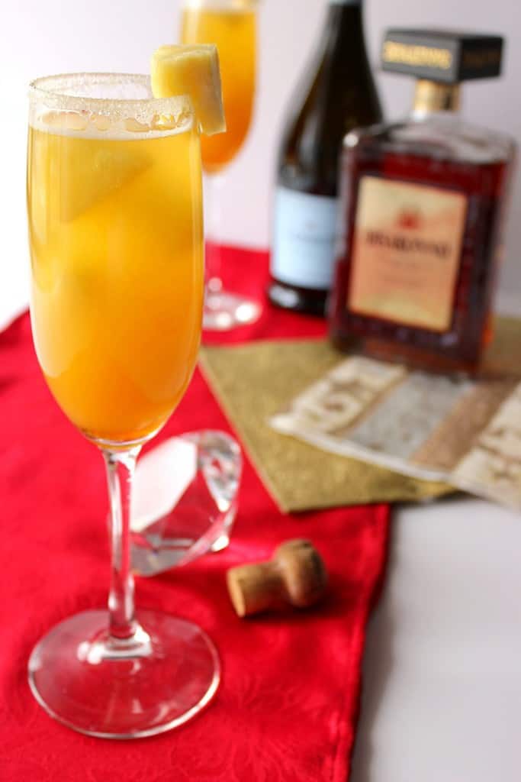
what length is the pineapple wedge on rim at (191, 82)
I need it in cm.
Somewhere around 3.8 centimetres.
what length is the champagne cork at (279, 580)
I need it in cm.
Somewhere around 4.3 centimetres.
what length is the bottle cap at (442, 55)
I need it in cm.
Somewhere around 6.6 centimetres.
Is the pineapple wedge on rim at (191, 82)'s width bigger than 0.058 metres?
no
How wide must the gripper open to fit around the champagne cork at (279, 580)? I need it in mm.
25 millimetres, roughly.
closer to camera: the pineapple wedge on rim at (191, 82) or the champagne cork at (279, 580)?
The pineapple wedge on rim is closer to the camera.
